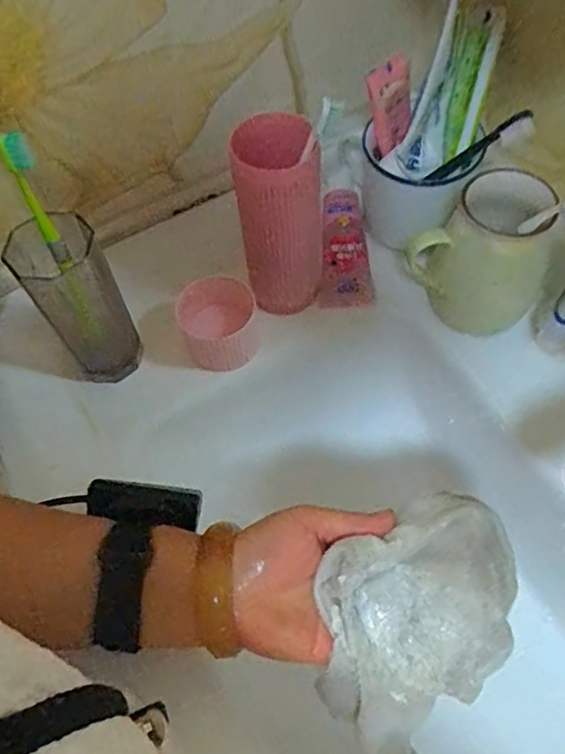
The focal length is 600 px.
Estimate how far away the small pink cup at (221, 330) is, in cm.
48.8
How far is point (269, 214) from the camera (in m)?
0.436
